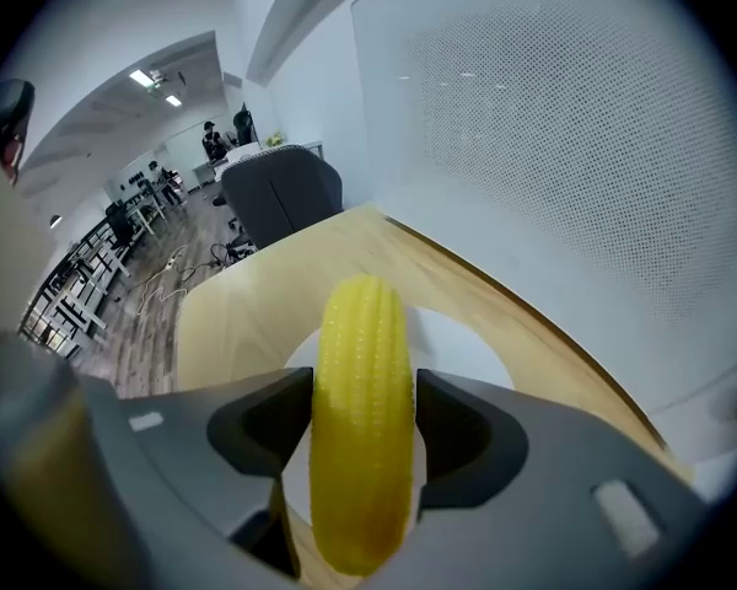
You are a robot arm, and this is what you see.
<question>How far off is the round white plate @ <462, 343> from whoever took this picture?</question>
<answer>Its depth is about 12 cm.</answer>
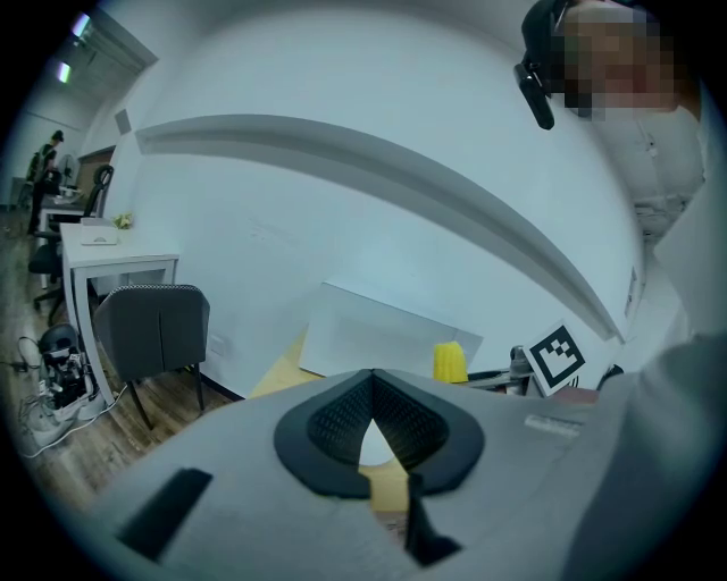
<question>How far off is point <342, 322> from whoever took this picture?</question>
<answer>Its depth is about 39 cm.</answer>
